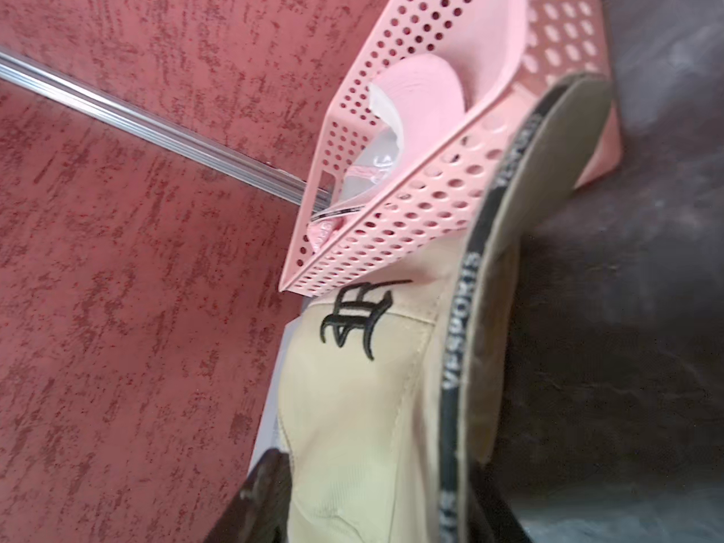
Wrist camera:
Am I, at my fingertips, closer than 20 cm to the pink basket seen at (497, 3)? nope
